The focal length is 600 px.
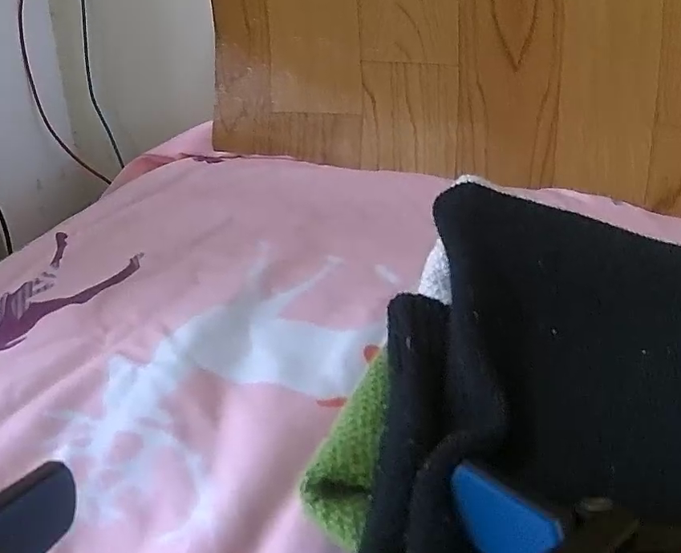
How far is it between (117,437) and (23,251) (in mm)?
210

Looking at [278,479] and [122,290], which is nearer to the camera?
[278,479]

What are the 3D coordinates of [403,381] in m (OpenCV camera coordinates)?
(0.019, 0.032, 0.181)

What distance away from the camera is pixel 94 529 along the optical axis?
0.191m

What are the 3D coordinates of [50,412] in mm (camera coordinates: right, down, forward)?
(-131, 60, 243)

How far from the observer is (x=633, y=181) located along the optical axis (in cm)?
46.6

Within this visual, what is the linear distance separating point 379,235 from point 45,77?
1.362ft

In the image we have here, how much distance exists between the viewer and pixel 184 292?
33.0cm

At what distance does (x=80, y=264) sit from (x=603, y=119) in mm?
416

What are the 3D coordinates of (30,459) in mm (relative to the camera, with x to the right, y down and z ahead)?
(-129, 76, 218)

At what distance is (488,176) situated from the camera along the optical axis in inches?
19.95

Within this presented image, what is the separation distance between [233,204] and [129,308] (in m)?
0.149

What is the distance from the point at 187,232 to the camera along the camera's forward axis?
1.308 ft

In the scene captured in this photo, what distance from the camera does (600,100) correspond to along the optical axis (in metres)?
0.446

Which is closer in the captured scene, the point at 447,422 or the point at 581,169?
the point at 447,422

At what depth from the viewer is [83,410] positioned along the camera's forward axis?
0.801 ft

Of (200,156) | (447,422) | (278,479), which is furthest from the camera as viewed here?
(200,156)

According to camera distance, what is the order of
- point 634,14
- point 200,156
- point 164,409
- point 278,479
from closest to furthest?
1. point 278,479
2. point 164,409
3. point 634,14
4. point 200,156

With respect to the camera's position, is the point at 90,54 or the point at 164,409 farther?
the point at 90,54

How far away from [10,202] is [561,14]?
1.780 ft

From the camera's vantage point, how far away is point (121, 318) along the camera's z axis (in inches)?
12.11

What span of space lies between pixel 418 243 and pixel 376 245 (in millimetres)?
28

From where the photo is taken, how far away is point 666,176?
45.3 cm
